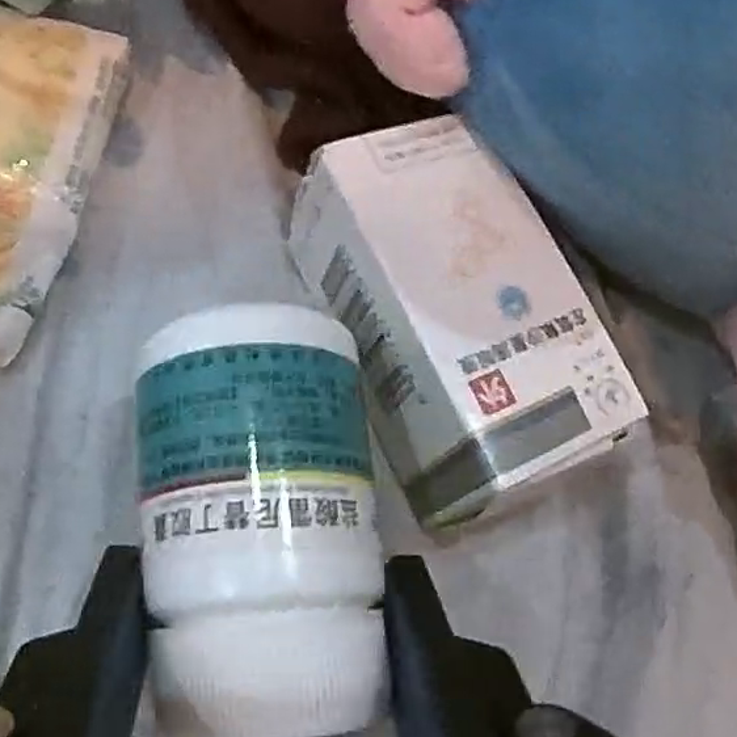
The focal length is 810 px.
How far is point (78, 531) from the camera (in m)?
0.12
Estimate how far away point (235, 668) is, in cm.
10.1
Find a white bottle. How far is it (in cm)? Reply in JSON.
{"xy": [261, 550], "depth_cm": 10.5}
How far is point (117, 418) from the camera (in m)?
0.13
